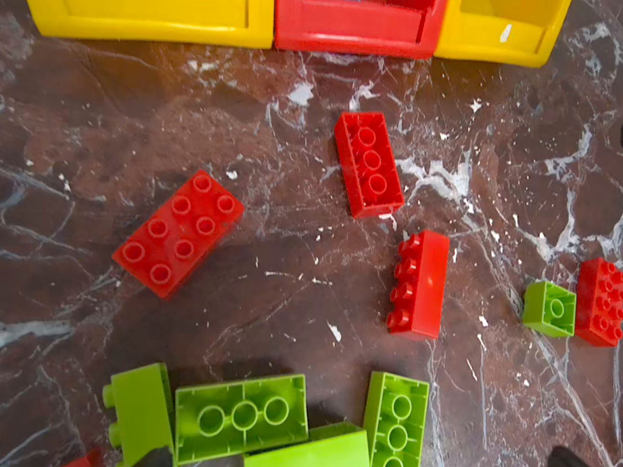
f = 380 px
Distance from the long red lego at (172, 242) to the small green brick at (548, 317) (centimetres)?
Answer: It's about 26.2 cm.
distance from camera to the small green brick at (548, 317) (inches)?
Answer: It's about 11.3 in away.
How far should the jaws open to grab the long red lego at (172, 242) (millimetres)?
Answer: Looks like 34 mm.
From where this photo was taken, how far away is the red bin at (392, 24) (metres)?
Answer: The red bin at (392, 24) sits about 0.261 m away.
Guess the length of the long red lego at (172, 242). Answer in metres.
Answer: Maybe 0.063 m.
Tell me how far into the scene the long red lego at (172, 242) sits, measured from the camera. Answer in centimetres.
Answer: Roughly 19.9 cm.
